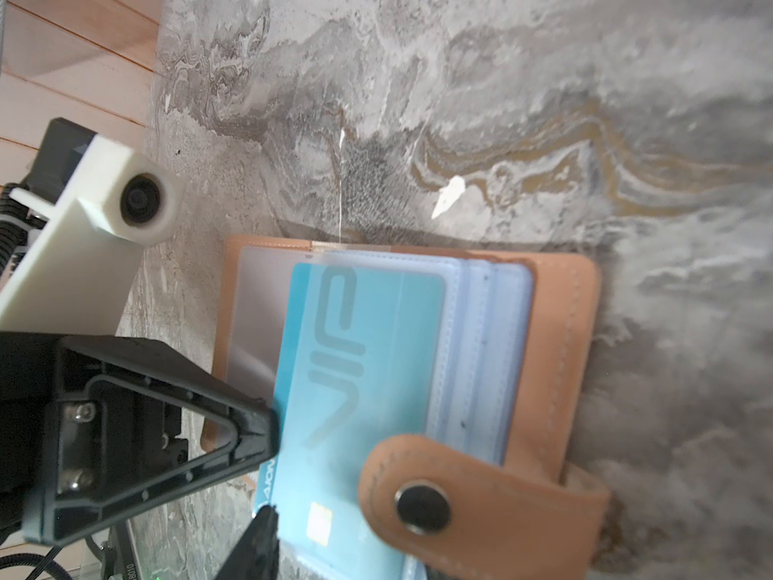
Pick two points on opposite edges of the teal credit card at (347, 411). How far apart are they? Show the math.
True size ≈ 8.5 cm
Edge pixels: (323, 574), (369, 268)
Size in the image = √((369 − 323)² + (574 − 268)²) = 309 px
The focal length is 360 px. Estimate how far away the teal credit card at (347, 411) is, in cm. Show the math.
Distance = focal length × true size / size in the image = 360 × 8.5 / 309 = 9.9 cm
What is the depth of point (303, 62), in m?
0.174
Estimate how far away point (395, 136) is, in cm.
12.4
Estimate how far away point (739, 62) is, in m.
0.063
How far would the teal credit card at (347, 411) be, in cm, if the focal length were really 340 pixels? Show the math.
Distance = focal length × true size / size in the image = 340 × 8.5 / 309 = 9.4 cm
